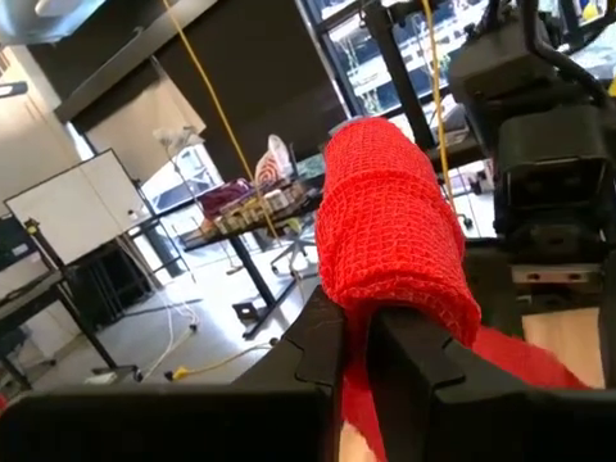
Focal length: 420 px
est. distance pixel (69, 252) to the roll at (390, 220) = 4.53 m
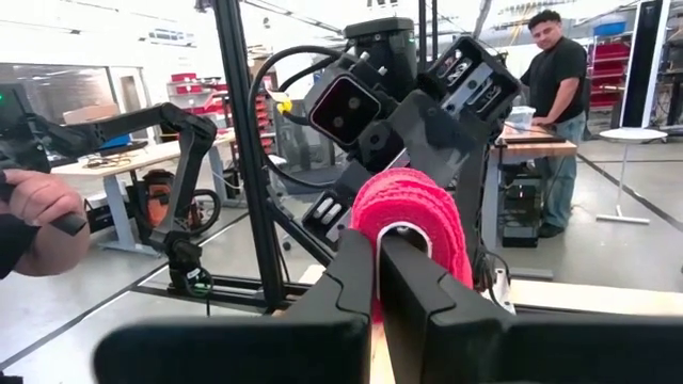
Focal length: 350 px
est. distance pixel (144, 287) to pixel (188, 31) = 4.27 m
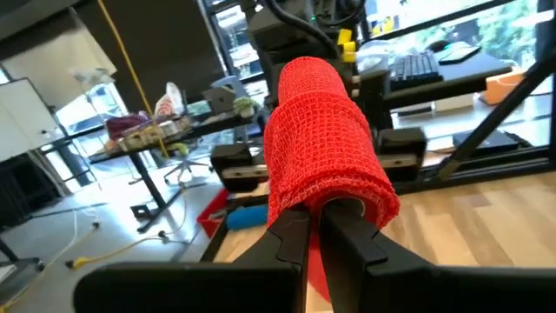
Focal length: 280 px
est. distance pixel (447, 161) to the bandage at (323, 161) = 0.60 m
